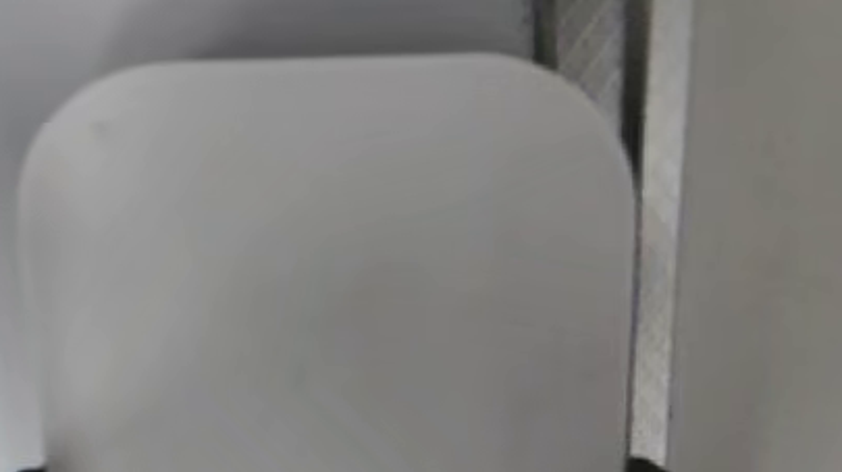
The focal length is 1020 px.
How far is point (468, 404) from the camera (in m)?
0.102
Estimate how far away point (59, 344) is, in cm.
10.1
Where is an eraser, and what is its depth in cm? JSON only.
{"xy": [329, 460], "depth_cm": 10.4}
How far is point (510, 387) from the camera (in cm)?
10.1
